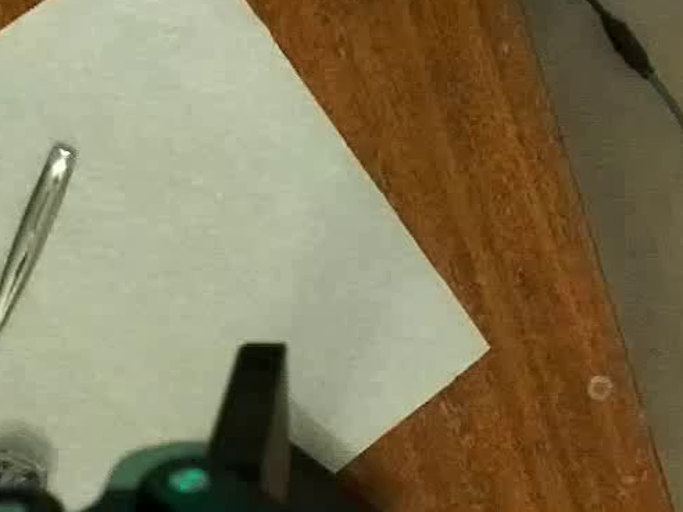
- Let me know the depth of the paper located at (178, 160). A rough figure will do.
- 0.52 m
- Please tell me the depth of point (368, 244) as seen from the camera. A rough figure will do.
- 0.54 m
- Where along the depth axis is point (426, 379), counting from the camera? A rough figure will do.
- 0.56 m
- what is distance of point (308, 296) to the camera
A rough figure will do.
- 0.54 m
